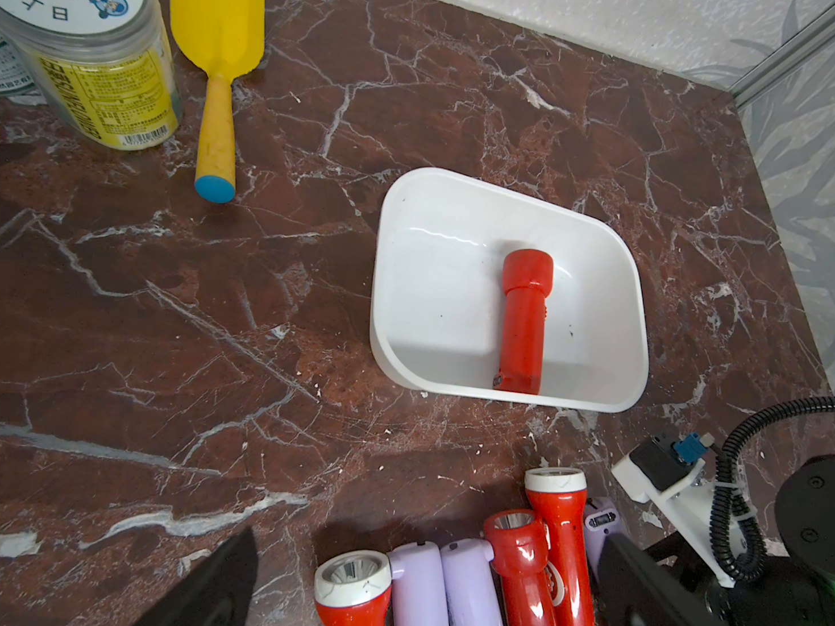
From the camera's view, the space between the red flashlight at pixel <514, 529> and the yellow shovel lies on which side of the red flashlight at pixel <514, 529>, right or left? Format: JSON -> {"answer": "left"}
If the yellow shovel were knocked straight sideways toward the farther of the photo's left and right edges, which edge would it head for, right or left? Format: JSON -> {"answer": "right"}
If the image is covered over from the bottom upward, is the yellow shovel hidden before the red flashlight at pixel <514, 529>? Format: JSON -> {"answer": "no"}
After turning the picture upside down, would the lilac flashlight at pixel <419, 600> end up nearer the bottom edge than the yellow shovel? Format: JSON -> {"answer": "no"}
